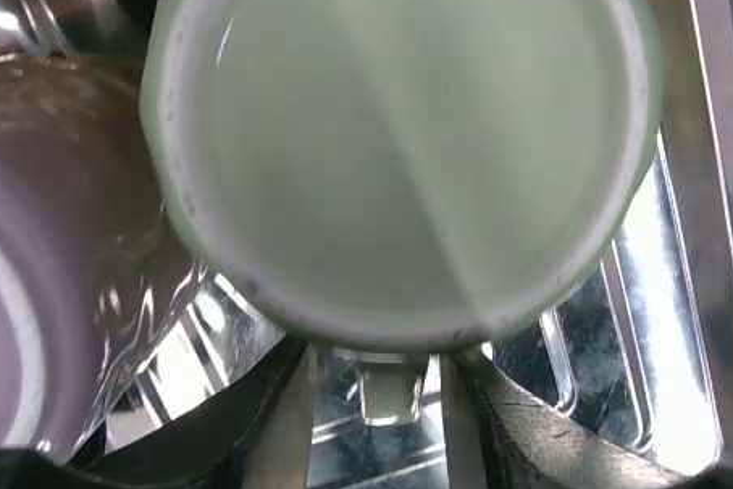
Input: Seen from the camera, would moving leftward make the gripper's sideways miss of the mug at (20, 271) worse?
Output: No
Input: If a marble started at the mug at (20, 271) and rolled straight toward the right edge of the photo, would it cross the photo's centre line?
Output: Yes
Input: In a 1x2 grid whose cells are indexed by decreasing x, which cell contains the stepped stainless-steel tray at (659, 355), column 1 or column 0?
Output: Column 0
